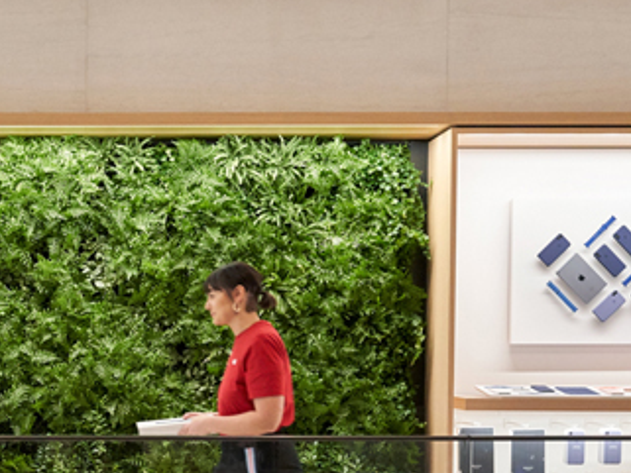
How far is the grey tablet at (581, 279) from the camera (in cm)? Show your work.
Edges: (565, 262), (597, 295)
True size: about 23.8 cm
Apparent size = sqrt((597 - 565)^2 + (295 - 262)^2) = 46 px
Focal length: about 1080 px
Depth = focal length * true size / apparent size = 1080 * 23.8 / 46 = 558.8 cm
